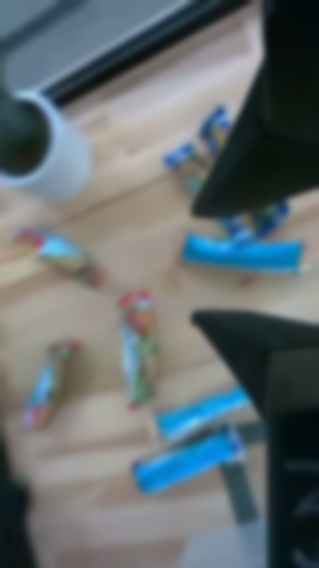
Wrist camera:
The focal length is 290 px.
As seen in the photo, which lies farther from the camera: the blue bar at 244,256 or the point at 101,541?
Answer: point at 101,541
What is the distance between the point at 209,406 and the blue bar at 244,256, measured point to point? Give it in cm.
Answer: 15.6
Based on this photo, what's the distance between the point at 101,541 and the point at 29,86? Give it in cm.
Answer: 57.0
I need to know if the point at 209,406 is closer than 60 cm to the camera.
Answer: yes
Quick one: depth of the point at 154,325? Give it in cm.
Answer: 32.8
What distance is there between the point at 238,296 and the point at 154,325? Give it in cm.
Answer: 9.8
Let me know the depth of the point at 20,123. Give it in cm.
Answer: 26.2
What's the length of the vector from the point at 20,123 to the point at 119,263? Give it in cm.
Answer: 16.6
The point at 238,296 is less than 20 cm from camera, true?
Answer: no
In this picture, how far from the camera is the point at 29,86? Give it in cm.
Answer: 35.5
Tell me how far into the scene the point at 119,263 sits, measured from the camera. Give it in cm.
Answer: 34.4
